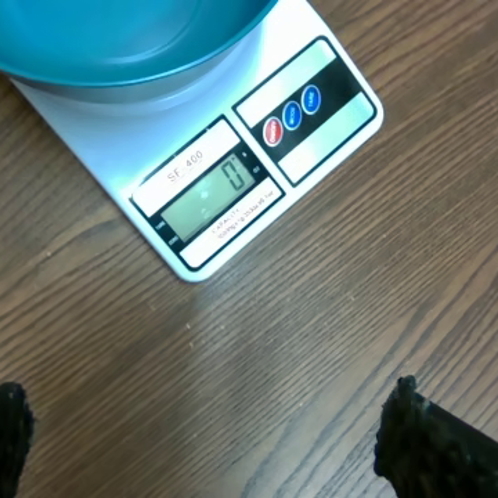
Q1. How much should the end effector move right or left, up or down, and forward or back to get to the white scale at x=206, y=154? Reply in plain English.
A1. For the tool tip to get to the white scale, move it 0.3 centimetres left, 1.3 centimetres up and 16.6 centimetres forward.

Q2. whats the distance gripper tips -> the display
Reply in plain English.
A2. The separation between the fingertips and the display measures 16.3 centimetres.

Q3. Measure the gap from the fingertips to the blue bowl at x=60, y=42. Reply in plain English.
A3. The distance from the fingertips to the blue bowl is 19.1 centimetres.

